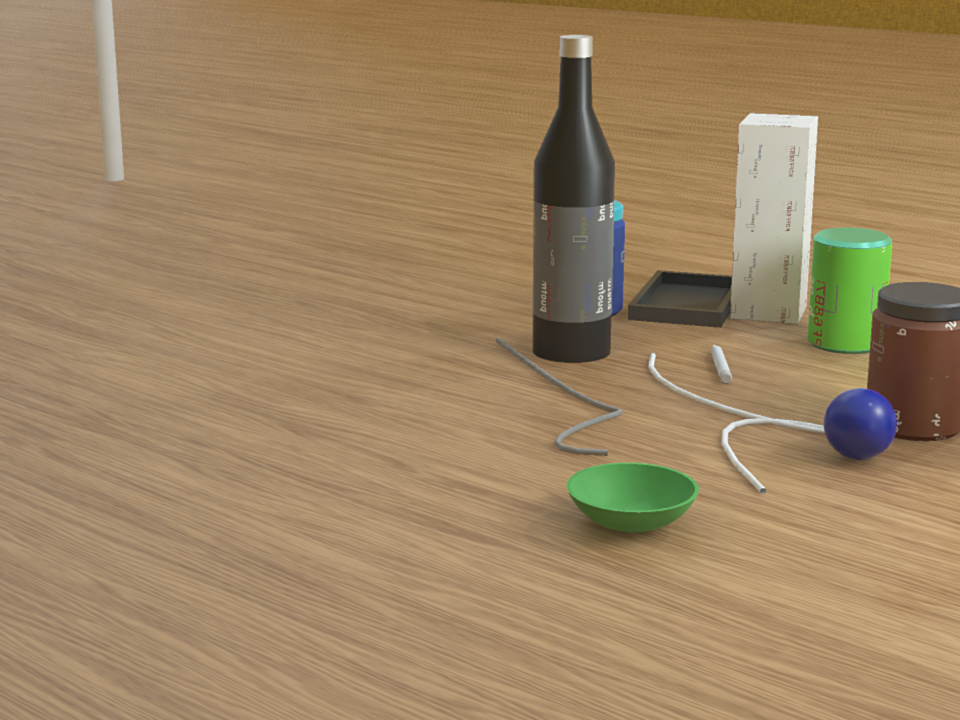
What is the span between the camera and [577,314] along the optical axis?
1.51m

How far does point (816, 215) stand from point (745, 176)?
55.3 centimetres

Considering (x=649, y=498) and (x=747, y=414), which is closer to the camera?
(x=649, y=498)

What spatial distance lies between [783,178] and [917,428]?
384 mm

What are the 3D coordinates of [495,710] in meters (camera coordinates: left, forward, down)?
(-0.009, 0.906, 0.198)

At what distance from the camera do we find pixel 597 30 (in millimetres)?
4383

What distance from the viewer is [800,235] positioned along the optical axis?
1618mm

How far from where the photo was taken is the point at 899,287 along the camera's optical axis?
1.33m

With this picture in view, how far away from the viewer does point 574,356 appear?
1.52 m

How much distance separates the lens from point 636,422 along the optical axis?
4.474ft

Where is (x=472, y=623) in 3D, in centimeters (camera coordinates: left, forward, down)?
(0.5, 100.8, 16.5)

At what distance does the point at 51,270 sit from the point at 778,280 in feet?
2.74

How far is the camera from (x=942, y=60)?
3733 millimetres

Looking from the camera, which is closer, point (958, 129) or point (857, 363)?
point (857, 363)

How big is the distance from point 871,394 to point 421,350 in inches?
18.70

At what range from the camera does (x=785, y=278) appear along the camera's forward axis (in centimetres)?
163.5

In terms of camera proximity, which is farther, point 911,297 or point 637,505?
point 911,297
